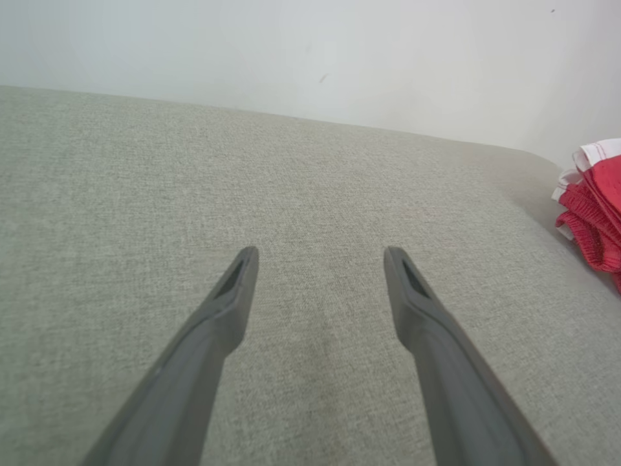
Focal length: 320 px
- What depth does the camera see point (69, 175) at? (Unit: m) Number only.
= 0.157
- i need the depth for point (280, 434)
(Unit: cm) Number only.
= 10.2
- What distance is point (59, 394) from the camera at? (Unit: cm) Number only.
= 9.2
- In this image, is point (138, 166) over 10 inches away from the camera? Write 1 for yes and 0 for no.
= 0
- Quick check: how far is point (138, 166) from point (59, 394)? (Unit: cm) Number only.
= 12.2
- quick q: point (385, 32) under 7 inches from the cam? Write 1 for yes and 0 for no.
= 0
